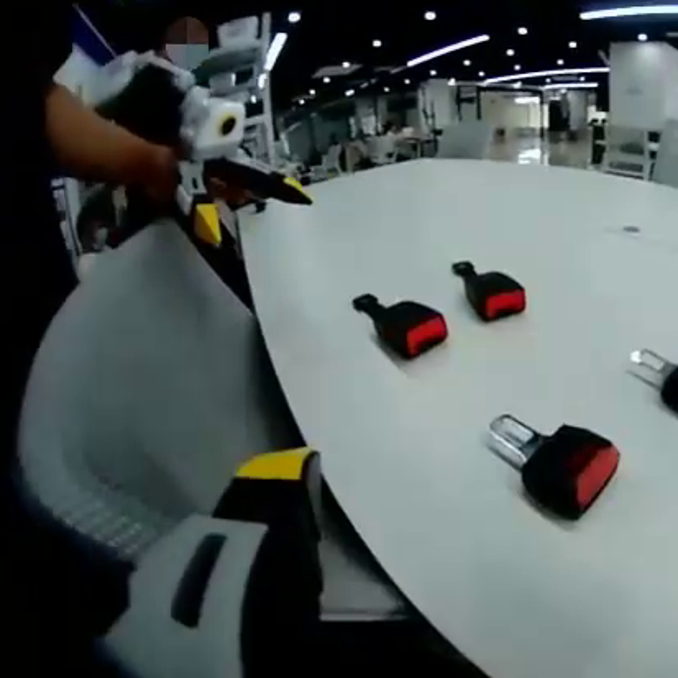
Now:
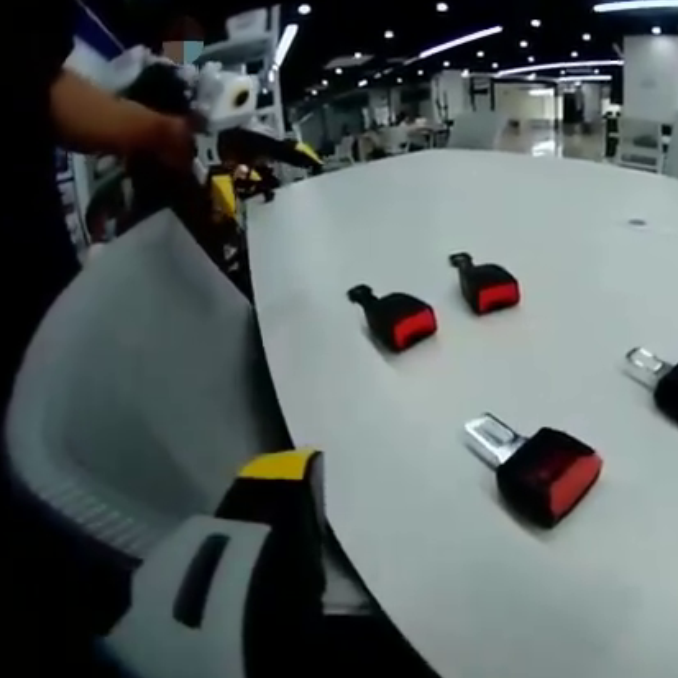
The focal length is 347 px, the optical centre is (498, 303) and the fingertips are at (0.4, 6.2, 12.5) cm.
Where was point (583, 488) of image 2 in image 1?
[604, 480]
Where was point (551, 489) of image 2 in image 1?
[577, 481]
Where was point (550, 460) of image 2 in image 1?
[573, 455]
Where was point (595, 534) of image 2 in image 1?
[615, 525]
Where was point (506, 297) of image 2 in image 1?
[512, 304]
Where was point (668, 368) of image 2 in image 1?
[672, 367]
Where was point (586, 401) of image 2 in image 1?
[596, 401]
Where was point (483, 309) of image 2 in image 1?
[490, 316]
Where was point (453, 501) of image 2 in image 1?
[479, 500]
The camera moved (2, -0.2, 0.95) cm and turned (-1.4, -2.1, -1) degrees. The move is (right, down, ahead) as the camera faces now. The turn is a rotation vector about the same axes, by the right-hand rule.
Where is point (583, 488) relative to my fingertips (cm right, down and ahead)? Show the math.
In image 1: (604, 480)
Lens distortion: too large to triangulate
Estimated depth ≈ 17.4 cm
Right of the camera ≈ 4.9 cm
Down from the camera ≈ 10.6 cm
From the fingertips = (right, down, depth) - fingertips = (4.9, 10.6, 17.4) - (0.4, 6.2, 12.5) = (4.5, 4.4, 4.9) cm
Between the fingers? no
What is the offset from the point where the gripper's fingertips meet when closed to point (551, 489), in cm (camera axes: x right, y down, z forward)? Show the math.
In image 1: (577, 481)
Lens distortion: too large to triangulate
Estimated depth ≈ 16.3 cm
Right of the camera ≈ 2.8 cm
Down from the camera ≈ 9.8 cm
From the fingertips = (right, down, depth) - fingertips = (2.8, 9.8, 16.3) - (0.4, 6.2, 12.5) = (2.4, 3.6, 3.8) cm
Between the fingers? no
